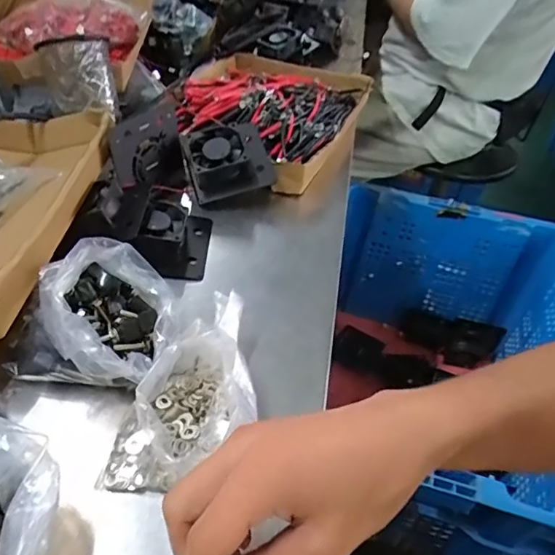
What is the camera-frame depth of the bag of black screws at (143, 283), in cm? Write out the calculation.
Edge pixels: (105, 237), (105, 385)
True size parallel to the image plane ≈ 11.0 cm
Size in pixels = 385 - 237 = 148 px
Focal length ≈ 520 px
Distance = focal length × true size / size in pixels = 520 × 11.0 / 148 = 38.6 cm
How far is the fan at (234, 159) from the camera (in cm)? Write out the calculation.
Edge pixels: (184, 168), (264, 145)
True size parallel to the image plane ≈ 9.1 cm
Size in pixels = √((264 - 184)² + (168 - 145)²) = 83 px
Distance = focal length × true size / size in pixels = 520 × 9.1 / 83 = 57.0 cm
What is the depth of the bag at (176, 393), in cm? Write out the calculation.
Edge pixels: (234, 292), (150, 491)
True size parallel to the image plane ≈ 15.1 cm
Size in pixels = √((234 - 150)² + (491 - 292)²) = 216 px
Distance = focal length × true size / size in pixels = 520 × 15.1 / 216 = 36.4 cm
